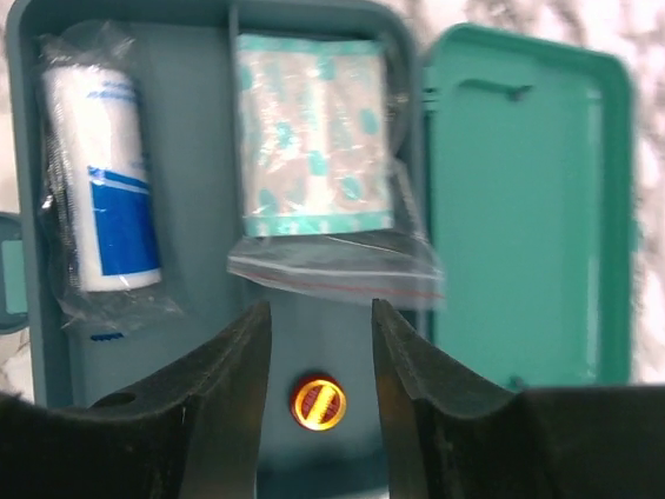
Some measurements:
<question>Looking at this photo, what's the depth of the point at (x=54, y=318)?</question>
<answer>About 17.9 cm.</answer>
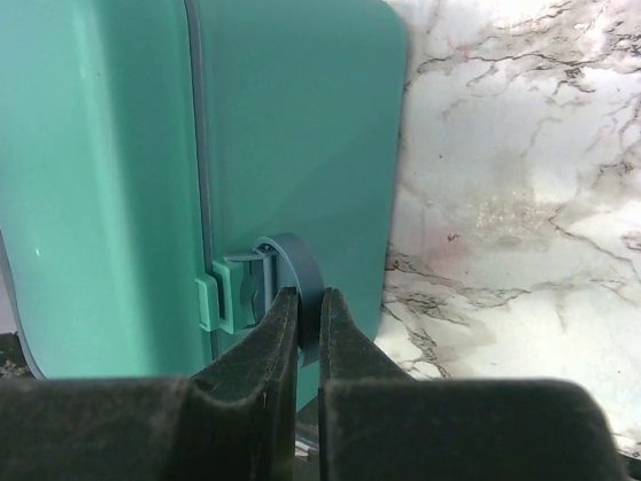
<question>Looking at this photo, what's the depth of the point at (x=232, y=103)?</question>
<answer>About 14.2 cm.</answer>
